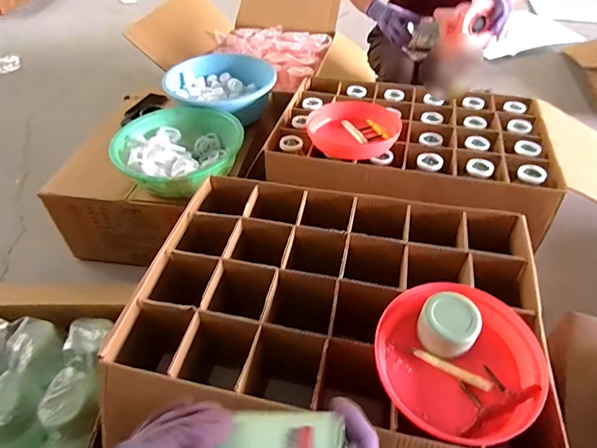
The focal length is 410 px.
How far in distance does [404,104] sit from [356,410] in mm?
978

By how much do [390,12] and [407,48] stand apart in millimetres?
121

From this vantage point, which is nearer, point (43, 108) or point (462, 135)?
point (462, 135)

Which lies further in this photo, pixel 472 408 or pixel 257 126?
pixel 257 126

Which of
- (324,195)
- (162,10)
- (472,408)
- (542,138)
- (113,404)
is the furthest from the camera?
(162,10)

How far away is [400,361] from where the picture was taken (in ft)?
2.072

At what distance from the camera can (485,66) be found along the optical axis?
2.451 metres

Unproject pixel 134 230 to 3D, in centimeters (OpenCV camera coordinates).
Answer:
(-44.4, 1.6, 112.6)

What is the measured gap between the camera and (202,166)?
41.20 inches

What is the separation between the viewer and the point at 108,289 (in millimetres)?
1176

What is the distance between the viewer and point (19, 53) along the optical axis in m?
1.944

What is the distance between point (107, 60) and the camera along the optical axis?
7.054 feet

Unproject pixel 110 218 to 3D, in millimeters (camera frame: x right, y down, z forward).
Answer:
(-485, -16, 1072)

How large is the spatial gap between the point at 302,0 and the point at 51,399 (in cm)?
197.0

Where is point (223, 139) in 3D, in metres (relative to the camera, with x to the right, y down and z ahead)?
(-0.222, -0.250, 1.221)

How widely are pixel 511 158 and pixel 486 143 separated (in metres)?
0.072

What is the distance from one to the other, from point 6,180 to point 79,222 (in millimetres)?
1175

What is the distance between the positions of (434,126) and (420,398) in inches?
28.86

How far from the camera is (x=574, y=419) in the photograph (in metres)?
0.735

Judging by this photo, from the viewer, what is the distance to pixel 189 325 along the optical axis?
2.254ft

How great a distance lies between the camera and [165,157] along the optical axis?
1.051 metres

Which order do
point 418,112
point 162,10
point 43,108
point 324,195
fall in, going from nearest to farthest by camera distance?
point 324,195
point 418,112
point 162,10
point 43,108
